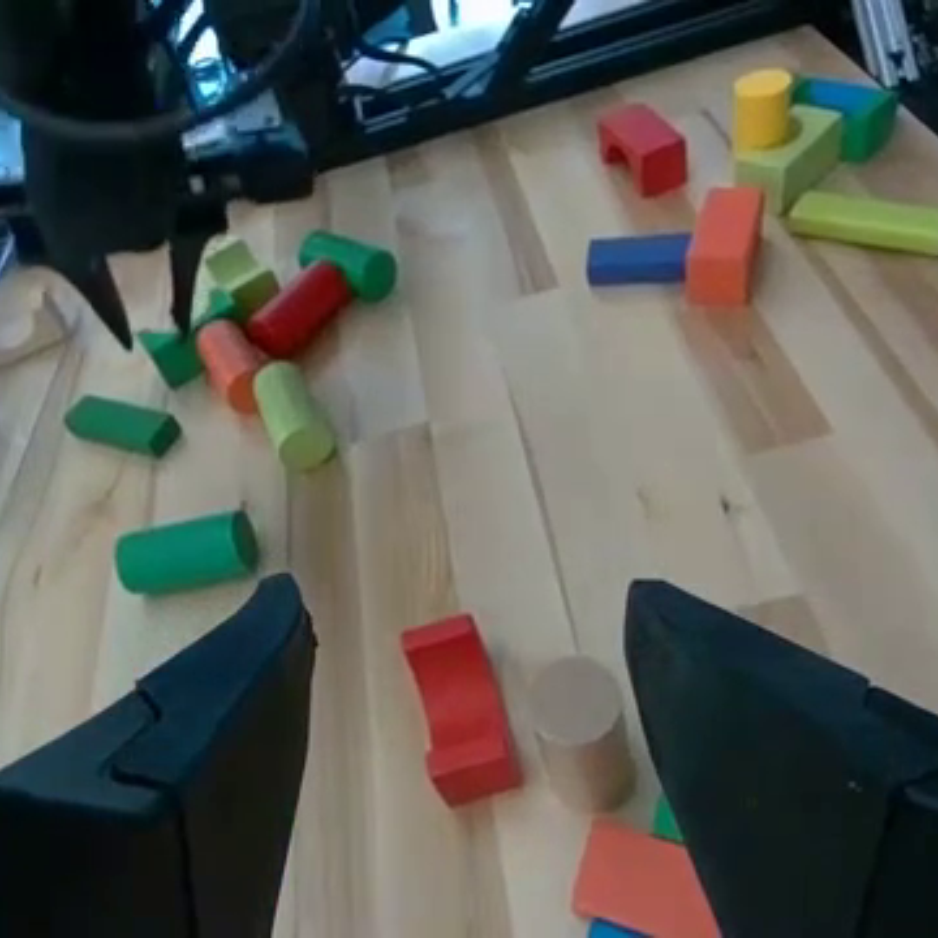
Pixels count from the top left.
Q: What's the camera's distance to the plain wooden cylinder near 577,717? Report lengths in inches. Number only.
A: 10.1
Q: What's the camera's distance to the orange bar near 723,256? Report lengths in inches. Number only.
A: 16.5
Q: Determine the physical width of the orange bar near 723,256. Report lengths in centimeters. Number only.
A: 3.1
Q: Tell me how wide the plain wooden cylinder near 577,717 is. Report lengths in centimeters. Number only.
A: 2.7
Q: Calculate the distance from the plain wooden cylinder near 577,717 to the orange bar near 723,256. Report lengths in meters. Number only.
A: 0.268
